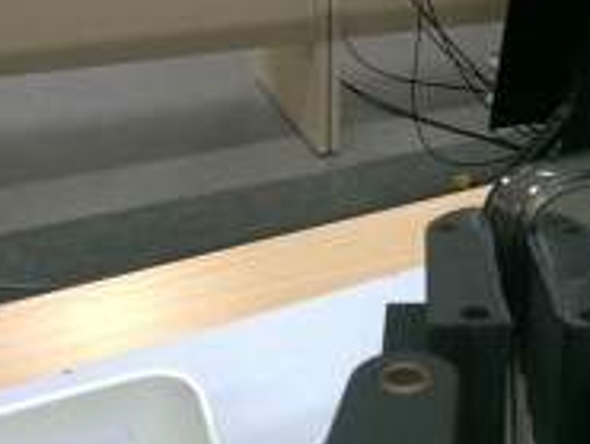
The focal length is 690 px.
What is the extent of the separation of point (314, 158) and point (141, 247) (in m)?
0.539

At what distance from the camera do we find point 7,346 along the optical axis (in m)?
0.462

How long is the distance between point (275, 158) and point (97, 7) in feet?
1.911

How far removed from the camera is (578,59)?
145.9 centimetres

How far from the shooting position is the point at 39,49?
1.611 m

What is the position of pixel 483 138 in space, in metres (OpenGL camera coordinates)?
(0.548, 0.243, -1.962)

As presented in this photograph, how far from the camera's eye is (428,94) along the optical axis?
2.254 meters

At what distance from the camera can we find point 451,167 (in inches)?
73.58

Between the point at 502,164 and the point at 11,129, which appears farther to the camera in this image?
the point at 11,129

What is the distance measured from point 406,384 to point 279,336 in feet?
1.175

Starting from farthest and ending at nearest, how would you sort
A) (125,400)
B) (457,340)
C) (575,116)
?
(575,116) > (125,400) > (457,340)

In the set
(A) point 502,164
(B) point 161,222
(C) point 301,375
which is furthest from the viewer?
(A) point 502,164

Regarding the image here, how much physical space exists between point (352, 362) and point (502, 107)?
137.4 cm

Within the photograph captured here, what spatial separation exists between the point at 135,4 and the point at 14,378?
4.285 ft

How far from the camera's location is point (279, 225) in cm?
169.2

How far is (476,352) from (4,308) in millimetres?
466

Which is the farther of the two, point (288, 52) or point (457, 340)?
point (288, 52)

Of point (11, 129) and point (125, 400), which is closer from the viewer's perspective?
point (125, 400)

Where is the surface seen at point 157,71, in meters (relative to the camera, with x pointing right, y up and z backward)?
(-0.436, 0.498, -2.442)

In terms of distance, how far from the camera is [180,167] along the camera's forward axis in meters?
1.931

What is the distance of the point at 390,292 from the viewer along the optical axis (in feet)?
1.477

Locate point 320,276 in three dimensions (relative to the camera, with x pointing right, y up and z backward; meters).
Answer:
(0.020, -0.039, -0.502)

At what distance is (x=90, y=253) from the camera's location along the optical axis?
163.6 cm
